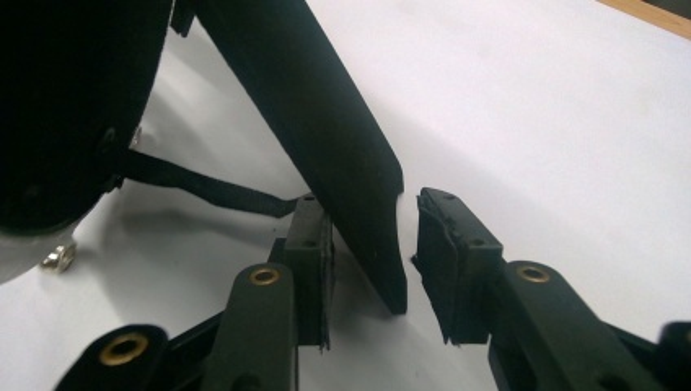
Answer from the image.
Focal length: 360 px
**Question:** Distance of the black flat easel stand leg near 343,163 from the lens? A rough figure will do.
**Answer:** roughly 0.08 metres

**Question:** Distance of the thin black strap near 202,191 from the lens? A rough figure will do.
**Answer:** roughly 0.14 metres

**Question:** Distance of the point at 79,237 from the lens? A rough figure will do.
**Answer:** roughly 0.13 metres

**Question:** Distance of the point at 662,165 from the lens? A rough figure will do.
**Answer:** roughly 0.18 metres

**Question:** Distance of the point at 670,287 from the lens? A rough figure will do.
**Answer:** roughly 0.14 metres

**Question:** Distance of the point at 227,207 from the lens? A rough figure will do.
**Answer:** roughly 0.14 metres

